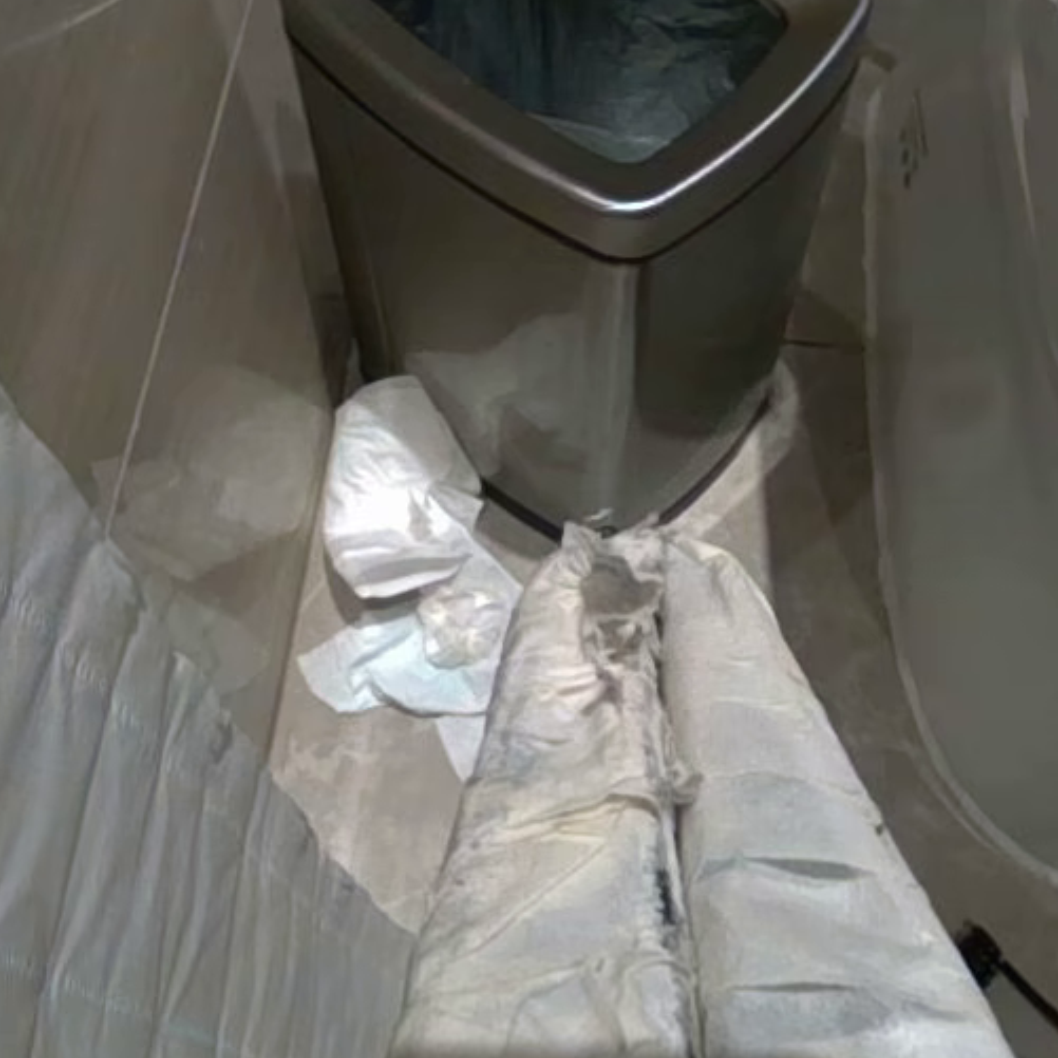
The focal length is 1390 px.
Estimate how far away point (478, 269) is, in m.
0.595
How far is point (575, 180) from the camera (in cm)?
51.0
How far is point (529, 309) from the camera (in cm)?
59.4
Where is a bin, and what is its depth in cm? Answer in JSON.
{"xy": [569, 182], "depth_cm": 51.0}
